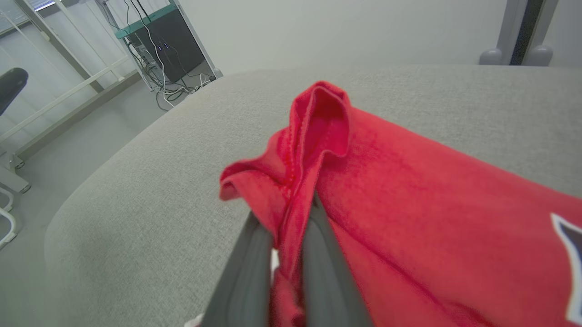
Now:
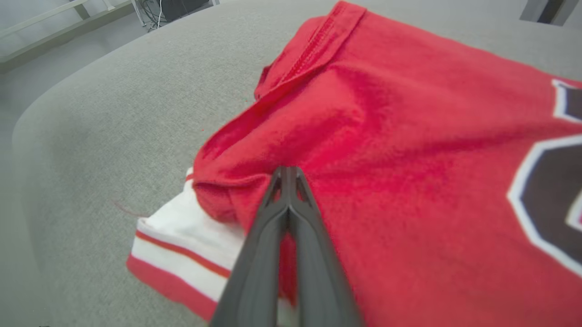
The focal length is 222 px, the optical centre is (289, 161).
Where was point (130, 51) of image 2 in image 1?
[136, 156]
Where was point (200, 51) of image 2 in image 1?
[194, 155]
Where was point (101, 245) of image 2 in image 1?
out of view
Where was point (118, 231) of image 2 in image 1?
out of view
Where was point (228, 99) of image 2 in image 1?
[219, 220]
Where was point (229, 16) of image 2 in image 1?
[219, 103]
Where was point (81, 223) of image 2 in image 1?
out of view
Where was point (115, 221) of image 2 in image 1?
out of view
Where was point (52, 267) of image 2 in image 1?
out of view
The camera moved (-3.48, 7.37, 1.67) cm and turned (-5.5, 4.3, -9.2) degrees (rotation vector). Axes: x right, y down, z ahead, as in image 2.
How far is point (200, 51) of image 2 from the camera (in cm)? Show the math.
Match in image 1: (194, 155)
Lens distortion: small
With the camera's turn undone = (194, 155) rotated by (5.5, -4.3, 9.2) degrees = (177, 116)
Shift in y = 116 - 51 = 65 px
Pixels from centre = 116 - 161 = -45 px
Depth = (focal length × move down - pixels from centre × move ahead) / shift = (222 × 7.37 - (-45) × 1.67) / 65 = (1636.14 - (-75.15)) / 65 = 1711.29 / 65 = 26.3 cm
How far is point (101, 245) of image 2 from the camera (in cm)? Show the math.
Match in image 1: out of view, so can't triangulate
Depth ≈ 12.4 cm
